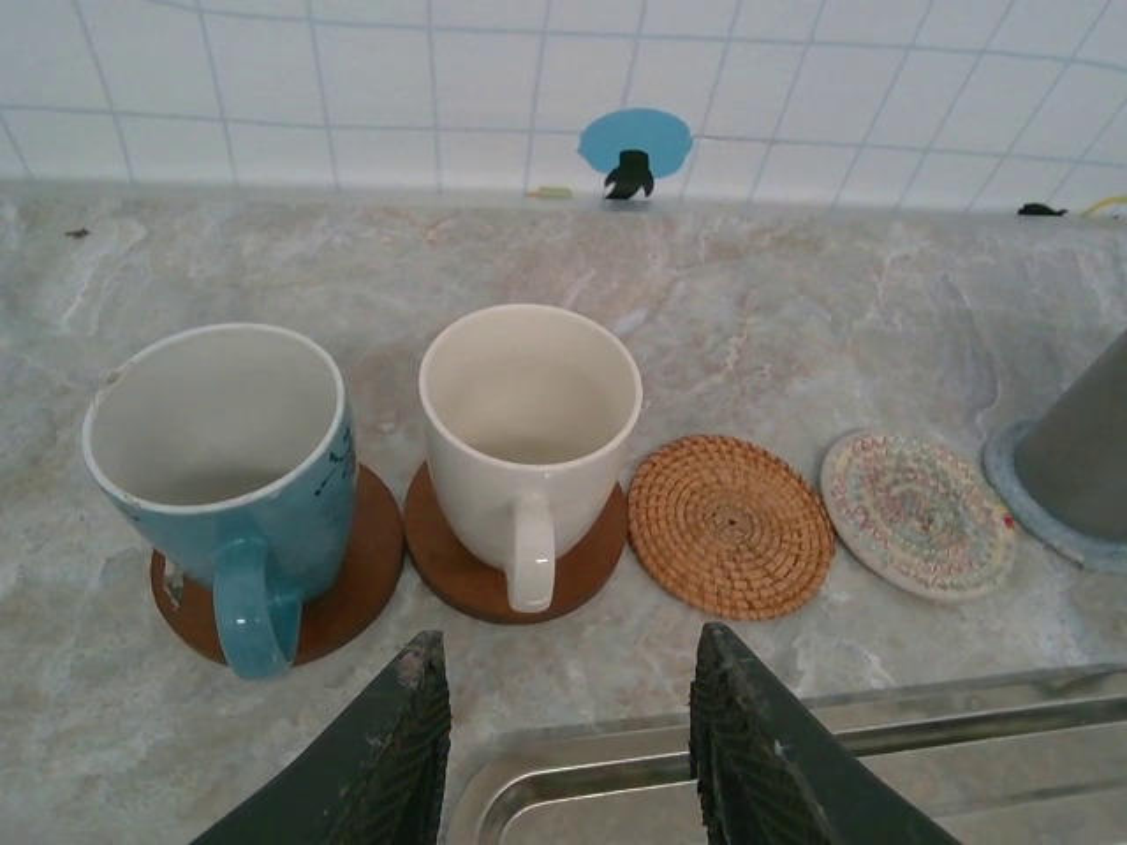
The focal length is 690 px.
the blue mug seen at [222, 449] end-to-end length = 11.5 centimeters
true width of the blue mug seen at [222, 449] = 7.6 centimeters
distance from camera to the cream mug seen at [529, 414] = 31.0 centimeters
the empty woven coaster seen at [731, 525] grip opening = 10.7 centimeters
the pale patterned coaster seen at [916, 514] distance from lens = 36.6 centimeters
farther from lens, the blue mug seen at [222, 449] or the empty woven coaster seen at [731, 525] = The empty woven coaster
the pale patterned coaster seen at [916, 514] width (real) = 10.6 centimeters
